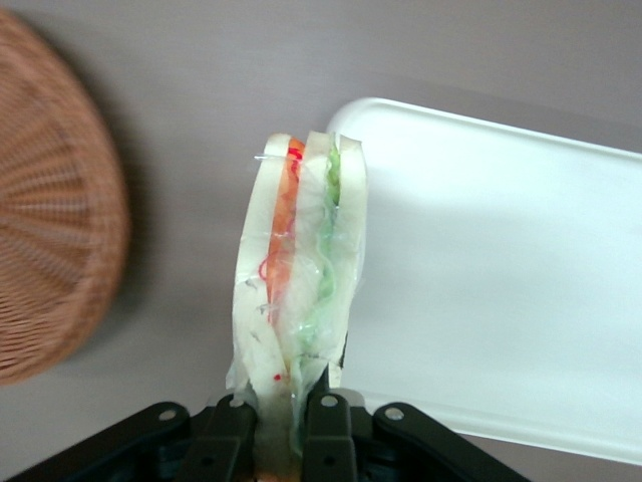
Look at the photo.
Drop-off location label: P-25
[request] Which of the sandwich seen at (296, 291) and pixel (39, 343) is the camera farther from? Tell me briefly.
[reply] Pixel (39, 343) is the farther one.
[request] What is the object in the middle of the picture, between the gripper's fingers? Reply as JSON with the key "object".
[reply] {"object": "wrapped sandwich"}
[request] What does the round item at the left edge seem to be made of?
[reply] It seems to be made of woven wicker or rattan.
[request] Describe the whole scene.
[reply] A black gripper at the bottom edge holds a sandwich in clear wrapping over a plain grey surface. A round, brown woven item is partly visible on the left, and a white rectangular tray with rounded corners extends out of view on the right.
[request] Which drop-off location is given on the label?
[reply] The drop-off location is P-25.
